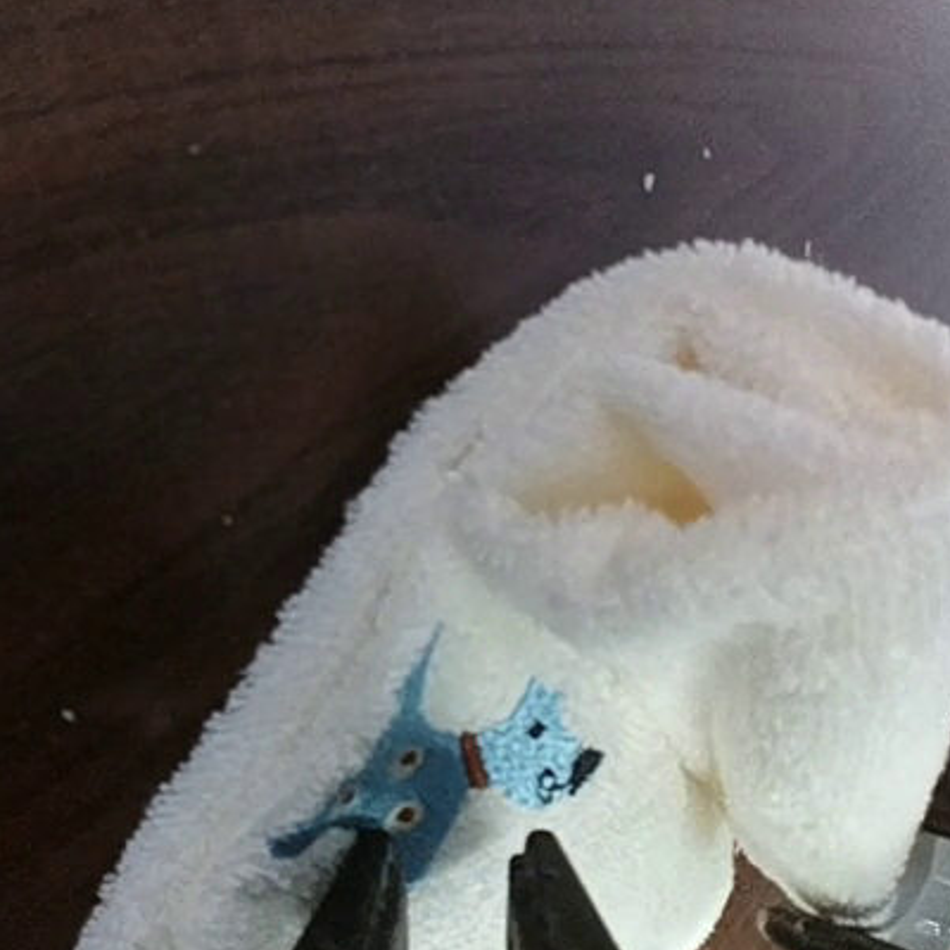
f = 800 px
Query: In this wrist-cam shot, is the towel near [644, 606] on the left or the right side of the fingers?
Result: right
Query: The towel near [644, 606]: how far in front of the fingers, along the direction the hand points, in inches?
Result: 0.3
